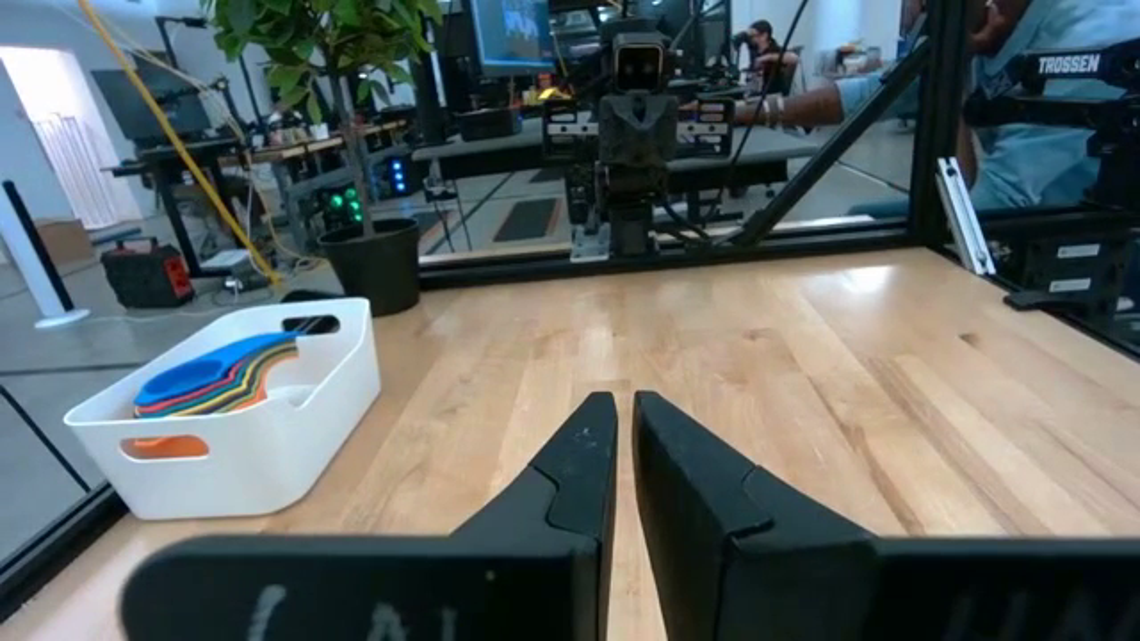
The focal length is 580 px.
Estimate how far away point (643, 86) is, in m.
0.555
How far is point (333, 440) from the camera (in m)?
0.430
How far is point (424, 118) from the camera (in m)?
1.177
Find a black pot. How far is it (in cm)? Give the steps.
Pixel: (374, 260)
Endpoints: (338, 277), (417, 260)
Apparent size = sqrt((417 - 338)**2 + (277 - 260)**2) = 81 px
Physical size ~ 9.4 cm
Distance = focal length * physical size / apparent size = 580 * 9.4 / 81 = 67.3 cm
